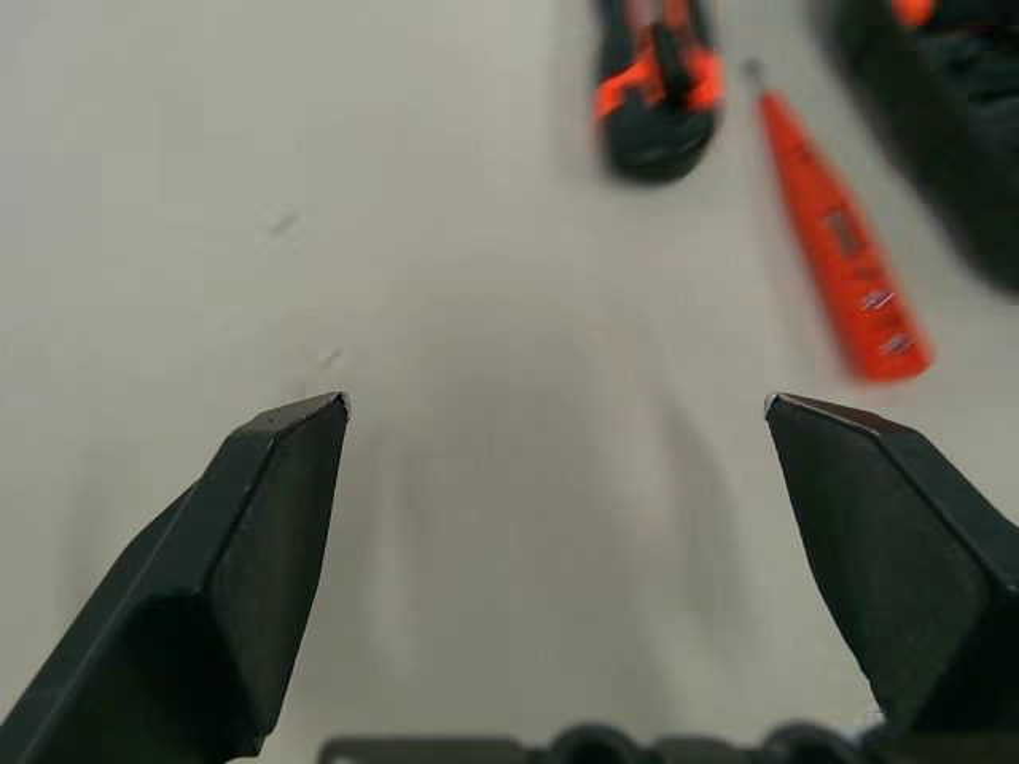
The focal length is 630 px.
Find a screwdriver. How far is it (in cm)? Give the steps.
Pixel: (886, 349)
Edges: (798, 236), (859, 205)
Size in pixels = √((859 − 798)² + (236 − 205)²) = 68 px
Real size ≈ 1.8 cm
Distance = focal length × real size / size in pixels = 630 × 1.8 / 68 = 16.7 cm
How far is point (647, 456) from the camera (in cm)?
15.4
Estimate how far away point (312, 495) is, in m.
0.09
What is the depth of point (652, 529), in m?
0.15
